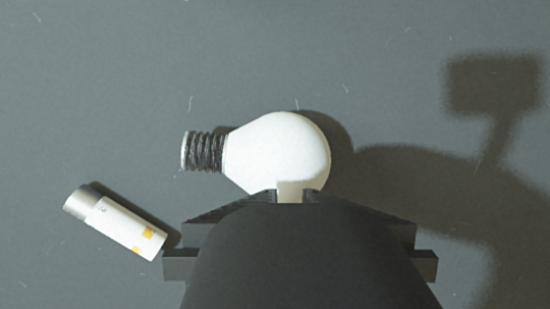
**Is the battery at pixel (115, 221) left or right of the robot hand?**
Left

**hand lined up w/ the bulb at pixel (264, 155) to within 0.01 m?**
No

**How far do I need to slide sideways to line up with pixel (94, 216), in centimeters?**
12.9 cm to the left

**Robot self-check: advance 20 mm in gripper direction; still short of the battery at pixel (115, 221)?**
Yes

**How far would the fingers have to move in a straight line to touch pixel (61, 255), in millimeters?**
201 mm

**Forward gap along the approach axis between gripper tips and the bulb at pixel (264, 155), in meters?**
0.014 m

